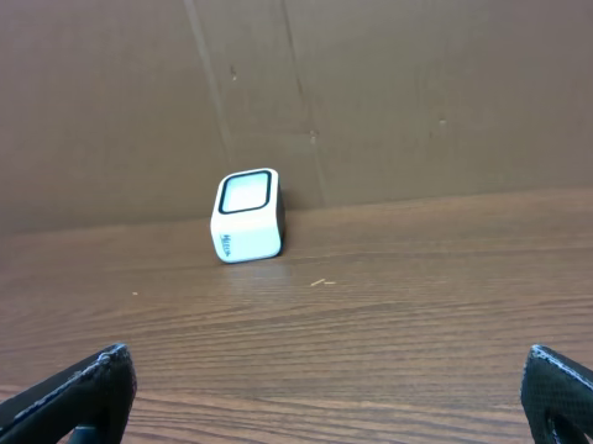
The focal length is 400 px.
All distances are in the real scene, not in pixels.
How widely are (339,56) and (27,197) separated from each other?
27.83 inches

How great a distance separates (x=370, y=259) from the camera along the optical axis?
482 millimetres

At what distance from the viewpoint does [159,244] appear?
2.176 feet

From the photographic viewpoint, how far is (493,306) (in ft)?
1.179

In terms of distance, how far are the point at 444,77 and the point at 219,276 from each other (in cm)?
40.0

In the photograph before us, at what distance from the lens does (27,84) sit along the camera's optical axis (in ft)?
2.390

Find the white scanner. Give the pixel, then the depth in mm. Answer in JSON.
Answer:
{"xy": [247, 216], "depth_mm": 529}

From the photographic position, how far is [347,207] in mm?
635

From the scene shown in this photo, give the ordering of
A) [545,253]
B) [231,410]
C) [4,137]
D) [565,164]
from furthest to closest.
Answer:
[4,137], [565,164], [545,253], [231,410]

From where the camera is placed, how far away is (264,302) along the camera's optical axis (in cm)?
45.1

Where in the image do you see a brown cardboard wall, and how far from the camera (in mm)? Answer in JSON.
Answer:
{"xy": [430, 85], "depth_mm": 534}

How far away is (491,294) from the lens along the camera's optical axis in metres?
0.376

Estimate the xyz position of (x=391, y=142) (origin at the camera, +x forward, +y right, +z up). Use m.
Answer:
(0.586, 0.141, 0.118)

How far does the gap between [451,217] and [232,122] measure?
0.365m

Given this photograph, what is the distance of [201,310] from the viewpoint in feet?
1.531

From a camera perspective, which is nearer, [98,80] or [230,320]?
[230,320]

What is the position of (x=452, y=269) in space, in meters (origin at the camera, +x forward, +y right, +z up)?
(0.425, 0.171, -0.052)

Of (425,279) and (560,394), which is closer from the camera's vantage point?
(560,394)

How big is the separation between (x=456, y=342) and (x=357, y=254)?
18.6 cm
